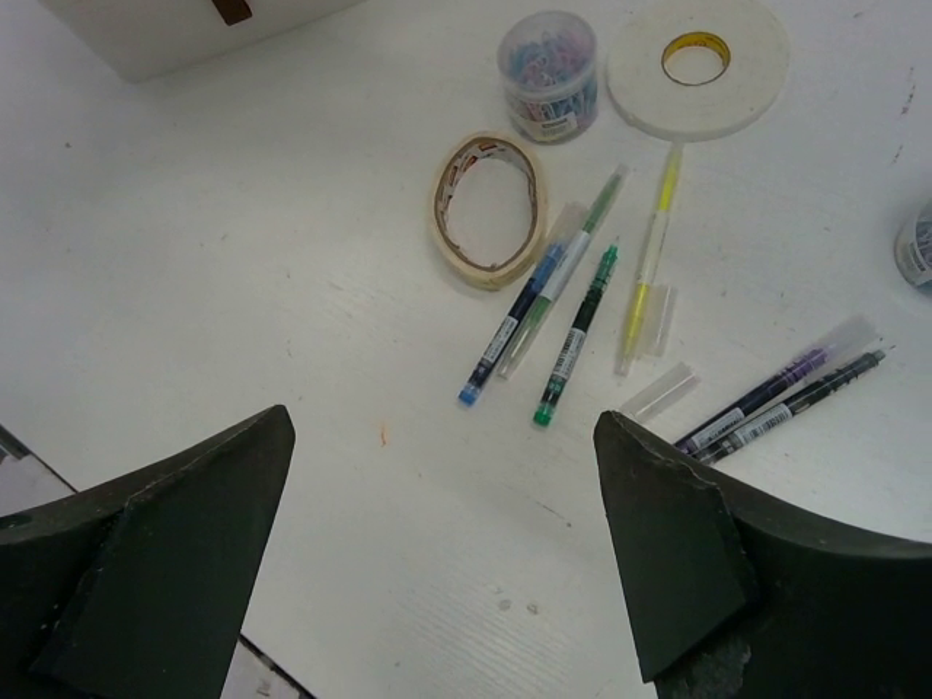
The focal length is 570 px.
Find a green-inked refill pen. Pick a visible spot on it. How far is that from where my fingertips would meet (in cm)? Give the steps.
Where the fingertips would meet: pixel (442, 421), depth ~ 14.9 cm
Green-inked refill pen: pixel (532, 324), depth ~ 34.3 cm
Ahead = object depth - fingertip depth = 34.3 - 14.9 = 19.4 cm
Right of the fingertips ~ 4.6 cm
Down from the fingertips ~ -3.7 cm
Total distance = sqrt(ahead**2 + right**2 + down**2) = sqrt(19.4**2 + 4.6**2 + (-3.7)**2) = 20.3 cm
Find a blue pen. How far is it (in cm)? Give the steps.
Pixel: (571, 219)
Edge pixels: (464, 404), (578, 206)
Size in the image = sqrt((578 - 464)**2 + (404 - 206)**2) = 228 px
Physical size ~ 14.2 cm
Depth = focal length * physical size / size in the image = 570 * 14.2 / 228 = 35.5 cm
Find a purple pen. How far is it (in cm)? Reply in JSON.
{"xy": [855, 334], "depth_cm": 30.4}
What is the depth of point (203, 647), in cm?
10.0
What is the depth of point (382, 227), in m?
0.391
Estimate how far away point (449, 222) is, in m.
0.381
